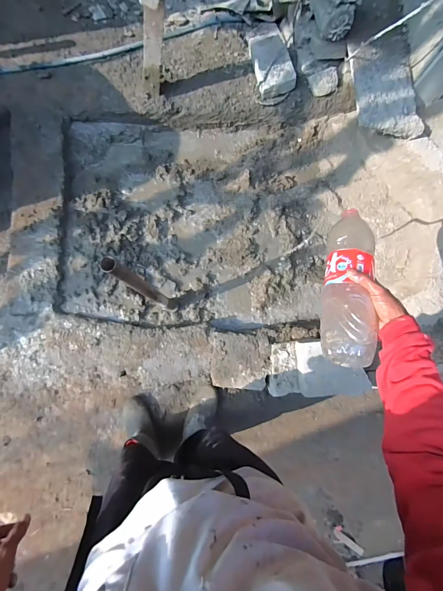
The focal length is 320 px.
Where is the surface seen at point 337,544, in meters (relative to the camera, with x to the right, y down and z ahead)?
(0.459, 0.988, 1.253)

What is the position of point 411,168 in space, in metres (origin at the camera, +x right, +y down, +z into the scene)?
(0.758, -0.505, 1.259)

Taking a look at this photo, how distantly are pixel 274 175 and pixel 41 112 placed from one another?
0.999 m

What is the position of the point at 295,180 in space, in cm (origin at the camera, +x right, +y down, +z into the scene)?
(34.3, -53.3, 147.1)

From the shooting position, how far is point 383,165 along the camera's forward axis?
1358 mm

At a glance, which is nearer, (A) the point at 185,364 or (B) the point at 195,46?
(A) the point at 185,364

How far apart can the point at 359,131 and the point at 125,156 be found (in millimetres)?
1052

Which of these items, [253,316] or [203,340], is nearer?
[203,340]

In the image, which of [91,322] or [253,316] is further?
[253,316]

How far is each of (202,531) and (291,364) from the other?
37.24 inches

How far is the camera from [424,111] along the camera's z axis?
1.411 m

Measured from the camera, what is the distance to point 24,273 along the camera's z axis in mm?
1201

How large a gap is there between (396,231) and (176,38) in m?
1.248

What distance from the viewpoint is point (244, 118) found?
1.395m

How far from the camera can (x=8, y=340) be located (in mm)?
1301

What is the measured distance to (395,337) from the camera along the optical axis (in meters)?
0.487

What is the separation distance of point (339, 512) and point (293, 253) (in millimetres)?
1075

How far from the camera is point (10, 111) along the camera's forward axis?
124.8 centimetres

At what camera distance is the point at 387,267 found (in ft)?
4.512

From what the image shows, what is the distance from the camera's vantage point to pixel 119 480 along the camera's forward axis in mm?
661

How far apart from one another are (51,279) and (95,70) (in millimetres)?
879
